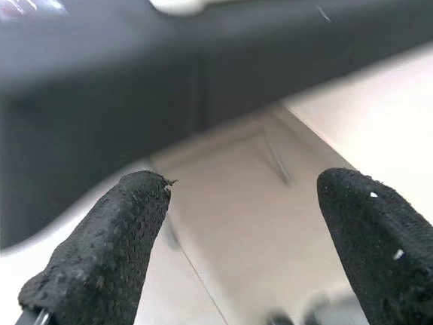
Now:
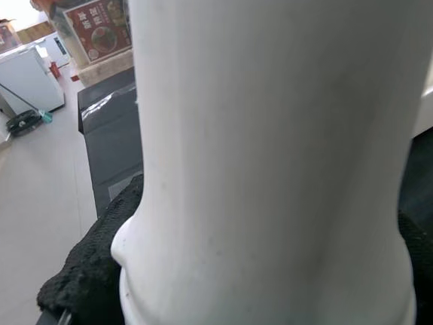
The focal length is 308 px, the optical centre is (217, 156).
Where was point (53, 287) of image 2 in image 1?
on the gripper
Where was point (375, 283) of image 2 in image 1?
out of view
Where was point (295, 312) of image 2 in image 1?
out of view
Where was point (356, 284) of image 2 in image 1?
out of view
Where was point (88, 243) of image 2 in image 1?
on the gripper
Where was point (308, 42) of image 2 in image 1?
out of view
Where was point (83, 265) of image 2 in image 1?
on the gripper
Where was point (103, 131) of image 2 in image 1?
out of view
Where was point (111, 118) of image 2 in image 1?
out of view
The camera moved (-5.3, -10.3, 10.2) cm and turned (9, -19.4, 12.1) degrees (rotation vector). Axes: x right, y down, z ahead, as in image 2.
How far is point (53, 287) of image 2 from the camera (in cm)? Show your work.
Match in image 1: it moves with the camera, so can't triangulate
Depth by eye ≈ 6.1 cm
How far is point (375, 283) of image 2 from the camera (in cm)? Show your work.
Match in image 1: out of view, so can't triangulate
Depth by eye ≈ 6.2 cm
